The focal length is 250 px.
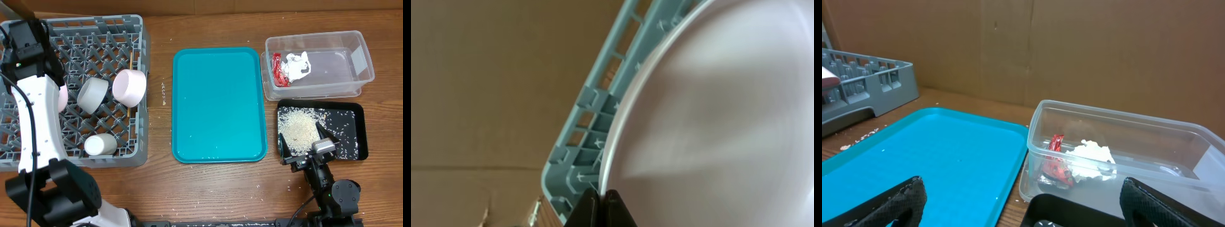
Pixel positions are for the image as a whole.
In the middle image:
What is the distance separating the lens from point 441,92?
0.995 feet

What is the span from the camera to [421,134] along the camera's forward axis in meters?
0.313

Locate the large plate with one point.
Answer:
(724, 111)

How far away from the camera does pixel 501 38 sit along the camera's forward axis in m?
0.316

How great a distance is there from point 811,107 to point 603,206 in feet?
0.491

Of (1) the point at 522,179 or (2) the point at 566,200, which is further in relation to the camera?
(1) the point at 522,179

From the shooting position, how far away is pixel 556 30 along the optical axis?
0.359 meters

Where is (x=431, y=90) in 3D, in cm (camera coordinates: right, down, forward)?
(-22.2, -2.8, 29.6)

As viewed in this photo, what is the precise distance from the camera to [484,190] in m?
0.419

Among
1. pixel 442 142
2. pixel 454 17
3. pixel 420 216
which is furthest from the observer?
pixel 420 216

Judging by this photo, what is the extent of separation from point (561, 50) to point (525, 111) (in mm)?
113

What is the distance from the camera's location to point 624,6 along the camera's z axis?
31.0 cm

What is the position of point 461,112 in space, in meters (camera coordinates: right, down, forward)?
(-0.206, -0.002, 0.331)

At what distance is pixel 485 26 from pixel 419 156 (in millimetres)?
196

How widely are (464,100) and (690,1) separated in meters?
0.333

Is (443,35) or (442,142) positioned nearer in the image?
(443,35)

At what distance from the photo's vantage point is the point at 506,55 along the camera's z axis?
331 millimetres

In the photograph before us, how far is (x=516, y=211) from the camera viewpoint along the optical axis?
1.616ft
